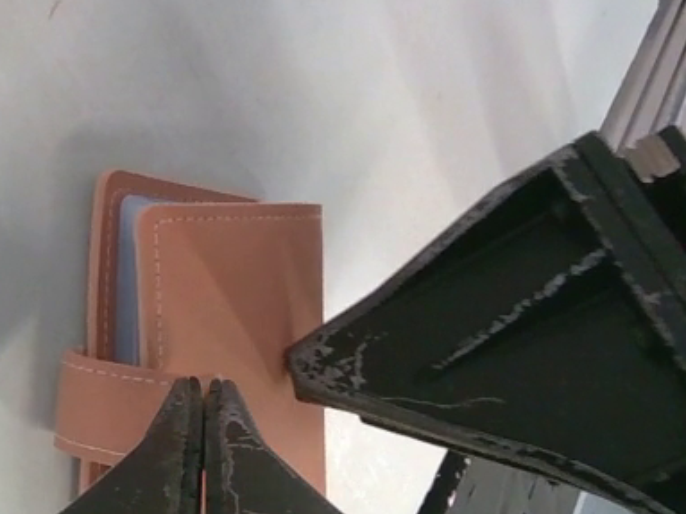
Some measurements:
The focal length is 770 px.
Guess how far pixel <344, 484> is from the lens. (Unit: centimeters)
Pixel <344, 484> sits about 26.5 cm away.
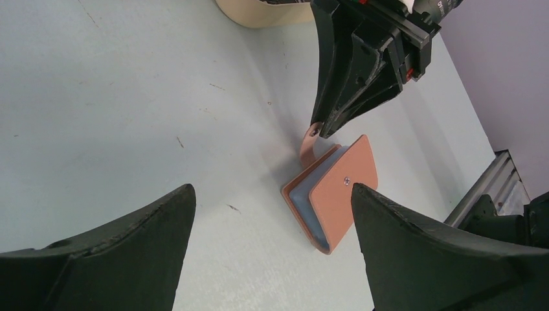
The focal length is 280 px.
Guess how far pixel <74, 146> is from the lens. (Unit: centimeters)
Pixel <74, 146> sits about 18.9 cm away.
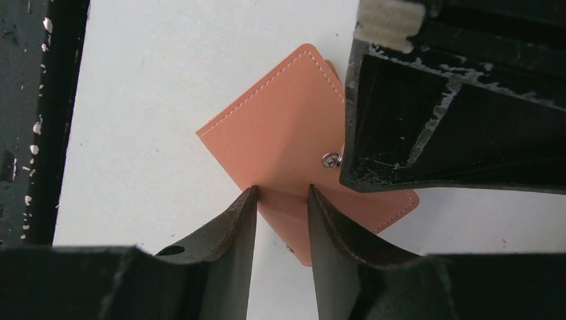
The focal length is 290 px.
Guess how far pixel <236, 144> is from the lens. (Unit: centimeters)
Pixel <236, 144> sits about 14.1 cm away.
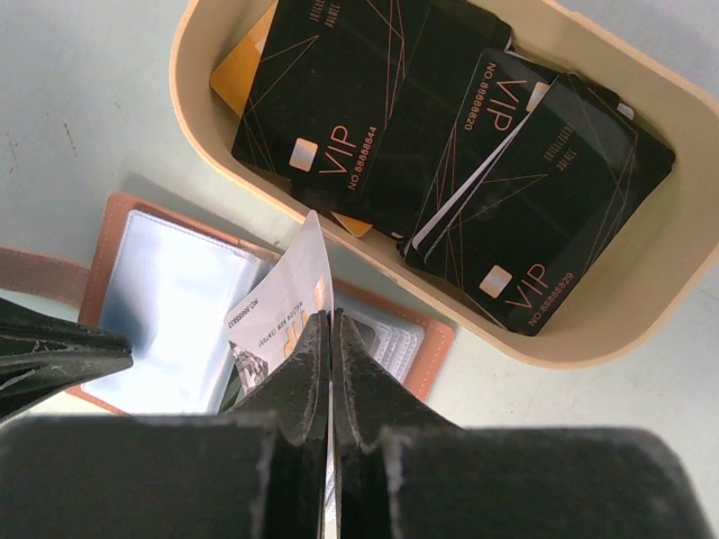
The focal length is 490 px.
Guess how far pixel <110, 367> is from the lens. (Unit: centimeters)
Pixel <110, 367> sits about 20.4 cm away.
